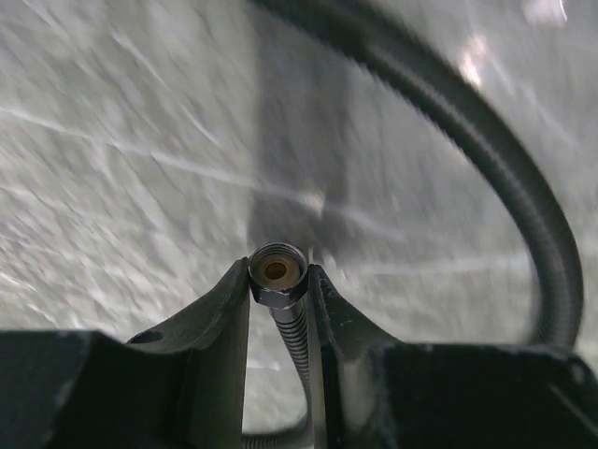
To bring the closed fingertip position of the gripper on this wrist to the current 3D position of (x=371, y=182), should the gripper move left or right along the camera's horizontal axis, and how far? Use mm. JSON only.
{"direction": "right", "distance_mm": 32}

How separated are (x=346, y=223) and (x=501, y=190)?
0.180ft

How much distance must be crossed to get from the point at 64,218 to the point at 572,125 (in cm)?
19.9

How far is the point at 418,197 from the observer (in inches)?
5.13

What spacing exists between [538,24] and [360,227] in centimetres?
8.1

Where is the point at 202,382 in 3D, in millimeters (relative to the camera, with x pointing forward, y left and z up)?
(65, 17, -28)

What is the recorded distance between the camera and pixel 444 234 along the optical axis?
0.138 meters

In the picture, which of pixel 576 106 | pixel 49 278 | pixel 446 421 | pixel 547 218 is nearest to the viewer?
pixel 446 421

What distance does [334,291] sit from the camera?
0.111 m

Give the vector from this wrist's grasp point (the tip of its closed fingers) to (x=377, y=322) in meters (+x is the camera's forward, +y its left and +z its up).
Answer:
(0.026, -0.044, -0.028)

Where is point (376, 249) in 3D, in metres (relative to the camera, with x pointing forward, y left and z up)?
(0.148, -0.032, -0.009)

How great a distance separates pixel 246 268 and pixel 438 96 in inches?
3.34

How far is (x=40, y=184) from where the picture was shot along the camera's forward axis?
0.155 meters

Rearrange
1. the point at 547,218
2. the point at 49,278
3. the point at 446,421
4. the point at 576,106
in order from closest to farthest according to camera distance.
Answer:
the point at 446,421, the point at 576,106, the point at 547,218, the point at 49,278

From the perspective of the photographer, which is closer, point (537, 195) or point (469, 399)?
point (469, 399)

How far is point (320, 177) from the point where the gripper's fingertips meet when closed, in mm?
42

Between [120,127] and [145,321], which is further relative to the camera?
[145,321]

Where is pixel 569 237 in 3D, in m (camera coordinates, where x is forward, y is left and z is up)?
(0.129, -0.097, -0.004)

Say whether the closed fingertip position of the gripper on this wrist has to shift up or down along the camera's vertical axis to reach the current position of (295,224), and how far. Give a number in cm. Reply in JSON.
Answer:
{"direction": "up", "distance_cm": 1.9}

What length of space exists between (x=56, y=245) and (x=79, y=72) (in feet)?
0.311

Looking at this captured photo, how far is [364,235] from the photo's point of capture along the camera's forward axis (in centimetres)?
14.4

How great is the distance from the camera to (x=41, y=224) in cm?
17.0

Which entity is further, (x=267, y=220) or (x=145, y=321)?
(x=145, y=321)

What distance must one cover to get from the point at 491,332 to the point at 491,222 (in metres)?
0.065

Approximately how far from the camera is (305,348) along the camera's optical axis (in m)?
0.172

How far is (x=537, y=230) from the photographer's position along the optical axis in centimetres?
13.0

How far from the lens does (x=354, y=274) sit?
0.158 m
